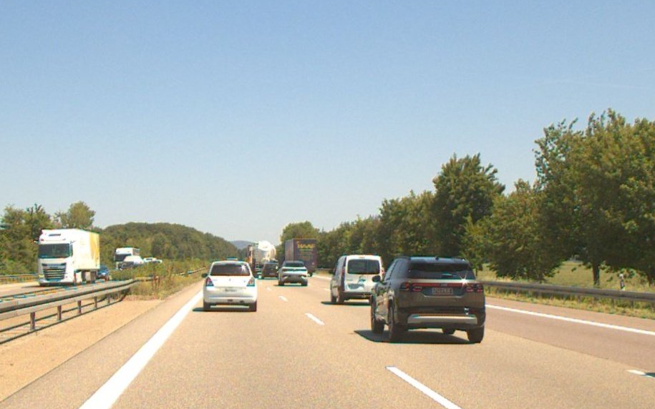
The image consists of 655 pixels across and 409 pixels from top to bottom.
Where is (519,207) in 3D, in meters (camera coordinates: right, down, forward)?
(11.97, 0.22, 73.25)

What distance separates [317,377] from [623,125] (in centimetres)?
4358

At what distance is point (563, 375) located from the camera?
647 inches

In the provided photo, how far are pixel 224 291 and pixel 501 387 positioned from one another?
789 inches

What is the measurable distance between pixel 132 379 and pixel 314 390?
8.39ft

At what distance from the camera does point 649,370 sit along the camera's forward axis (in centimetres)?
1757

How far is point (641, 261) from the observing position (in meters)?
53.0

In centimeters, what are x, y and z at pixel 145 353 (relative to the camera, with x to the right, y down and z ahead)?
(-302, 236, 1900)

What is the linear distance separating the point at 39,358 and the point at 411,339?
298 inches

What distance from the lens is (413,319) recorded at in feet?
71.9

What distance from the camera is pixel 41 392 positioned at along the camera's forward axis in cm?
1311

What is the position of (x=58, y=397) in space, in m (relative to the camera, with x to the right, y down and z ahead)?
(-3.01, 2.06, 12.71)

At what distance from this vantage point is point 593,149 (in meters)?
56.7

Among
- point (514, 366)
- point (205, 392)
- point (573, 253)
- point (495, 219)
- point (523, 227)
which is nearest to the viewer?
point (205, 392)

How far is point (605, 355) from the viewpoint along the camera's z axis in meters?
20.3

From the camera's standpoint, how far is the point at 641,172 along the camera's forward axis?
53866 mm

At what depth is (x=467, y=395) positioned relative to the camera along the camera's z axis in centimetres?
1362

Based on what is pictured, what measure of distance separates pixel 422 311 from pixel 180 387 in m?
8.22

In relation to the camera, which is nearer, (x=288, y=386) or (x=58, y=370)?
(x=288, y=386)

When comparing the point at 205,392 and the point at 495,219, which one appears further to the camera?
the point at 495,219

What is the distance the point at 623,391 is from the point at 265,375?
4692 mm

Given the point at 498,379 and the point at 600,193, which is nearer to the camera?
the point at 498,379

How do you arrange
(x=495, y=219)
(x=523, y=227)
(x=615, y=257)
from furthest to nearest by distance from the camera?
(x=495, y=219)
(x=523, y=227)
(x=615, y=257)
